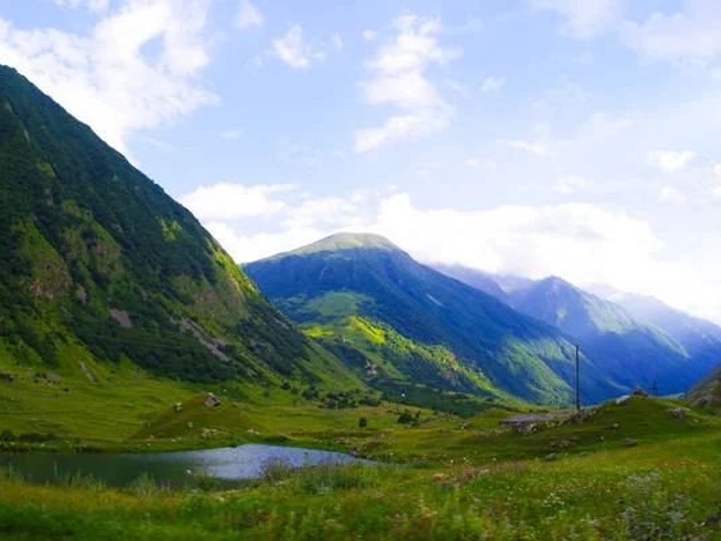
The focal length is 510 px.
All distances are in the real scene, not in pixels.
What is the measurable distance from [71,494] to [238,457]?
5866 cm

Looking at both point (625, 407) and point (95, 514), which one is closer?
point (95, 514)

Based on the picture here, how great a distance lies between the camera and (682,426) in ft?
205

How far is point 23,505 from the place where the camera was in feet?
58.1

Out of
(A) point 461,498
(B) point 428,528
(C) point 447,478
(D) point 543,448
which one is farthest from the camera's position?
(D) point 543,448

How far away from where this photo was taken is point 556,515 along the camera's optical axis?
18459mm

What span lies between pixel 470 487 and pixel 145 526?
16587 mm

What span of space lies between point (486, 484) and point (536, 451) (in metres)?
39.0

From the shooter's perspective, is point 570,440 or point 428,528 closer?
point 428,528

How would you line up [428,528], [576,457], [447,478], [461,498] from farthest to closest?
1. [576,457]
2. [447,478]
3. [461,498]
4. [428,528]

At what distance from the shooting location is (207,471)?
2428 inches

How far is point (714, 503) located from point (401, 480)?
642 inches

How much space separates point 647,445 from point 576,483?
35.0 metres

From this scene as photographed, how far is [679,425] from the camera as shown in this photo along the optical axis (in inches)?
2483

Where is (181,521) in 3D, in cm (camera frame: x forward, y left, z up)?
(1804, 631, -885)

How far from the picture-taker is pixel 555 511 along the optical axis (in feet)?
64.2

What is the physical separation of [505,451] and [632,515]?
51690 mm

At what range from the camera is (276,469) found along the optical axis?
1440 inches

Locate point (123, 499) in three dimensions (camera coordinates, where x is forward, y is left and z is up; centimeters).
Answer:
(2154, 1001, -968)

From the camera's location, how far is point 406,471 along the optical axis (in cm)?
3780

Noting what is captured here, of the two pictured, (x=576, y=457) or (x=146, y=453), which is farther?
(x=146, y=453)

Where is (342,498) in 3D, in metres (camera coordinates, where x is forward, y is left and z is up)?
(20.07, 0.69, -8.89)

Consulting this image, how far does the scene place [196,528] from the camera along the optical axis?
16866mm
